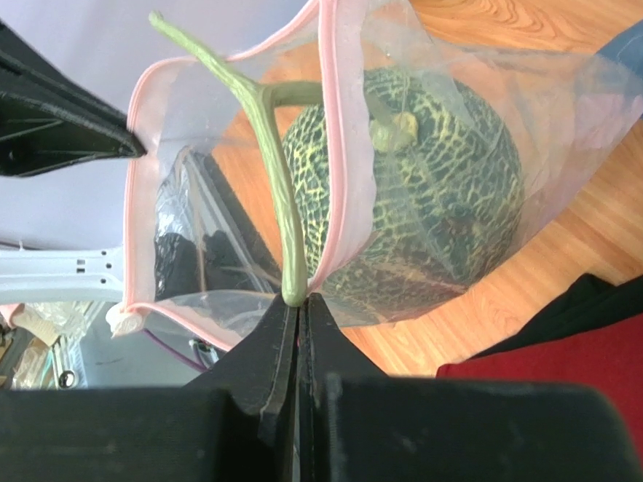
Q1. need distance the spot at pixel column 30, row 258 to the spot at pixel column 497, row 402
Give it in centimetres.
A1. I'd say 56.3 cm.

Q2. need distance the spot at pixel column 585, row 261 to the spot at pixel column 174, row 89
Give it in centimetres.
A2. I'd say 34.2 cm.

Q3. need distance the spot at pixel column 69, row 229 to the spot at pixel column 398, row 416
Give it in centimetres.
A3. I'd say 90.9 cm.

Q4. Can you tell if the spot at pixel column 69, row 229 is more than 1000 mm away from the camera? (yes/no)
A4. no

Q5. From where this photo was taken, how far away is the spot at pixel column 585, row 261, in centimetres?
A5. Maybe 38.8 cm.

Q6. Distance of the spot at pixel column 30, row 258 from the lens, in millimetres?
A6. Roughly 491 mm.

